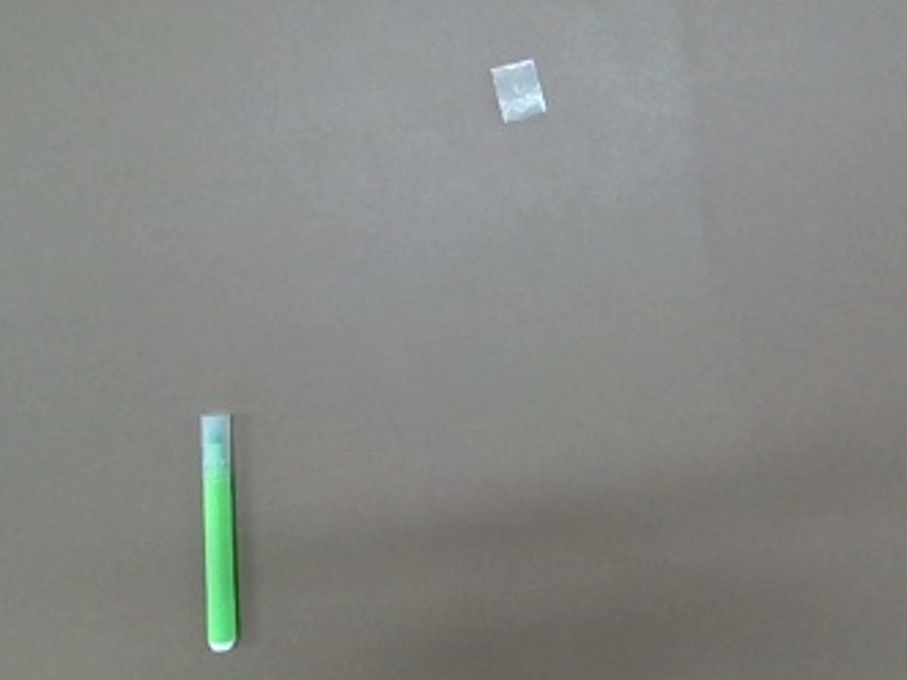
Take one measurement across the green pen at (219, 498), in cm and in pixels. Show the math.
Actual size ≈ 13.2 cm
Edge pixels: (217, 412), (224, 650)
Apparent size = √((224 - 217)² + (650 - 412)²) = 238 px
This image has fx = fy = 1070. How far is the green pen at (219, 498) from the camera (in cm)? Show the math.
Depth = focal length · actual size / apparent size = 1070 · 13.2 / 238 = 59.3 cm
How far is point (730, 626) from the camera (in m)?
0.60
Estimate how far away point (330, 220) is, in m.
0.58
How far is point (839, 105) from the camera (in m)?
0.58
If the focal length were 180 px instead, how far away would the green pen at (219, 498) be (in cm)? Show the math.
Depth = focal length · actual size / apparent size = 180 · 13.2 / 238 = 10.0 cm
